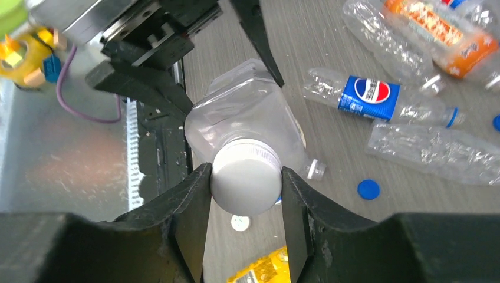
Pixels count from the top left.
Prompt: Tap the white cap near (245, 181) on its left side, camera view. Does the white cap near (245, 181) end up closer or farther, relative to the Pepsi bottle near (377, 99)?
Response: closer

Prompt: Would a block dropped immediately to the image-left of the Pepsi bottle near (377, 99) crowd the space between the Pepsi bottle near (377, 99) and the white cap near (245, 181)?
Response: yes

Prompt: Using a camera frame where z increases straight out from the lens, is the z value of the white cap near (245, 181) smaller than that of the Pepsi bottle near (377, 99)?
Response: yes

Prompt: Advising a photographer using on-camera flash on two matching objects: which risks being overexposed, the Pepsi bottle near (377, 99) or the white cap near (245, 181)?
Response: the white cap

